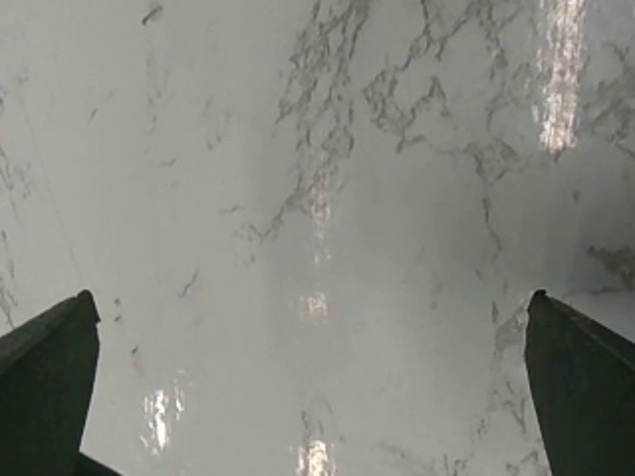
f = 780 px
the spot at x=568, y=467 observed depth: 12.5 cm.
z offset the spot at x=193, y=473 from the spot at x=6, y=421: 14.0 cm.
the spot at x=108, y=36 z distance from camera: 22.5 cm.
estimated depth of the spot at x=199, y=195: 21.7 cm.
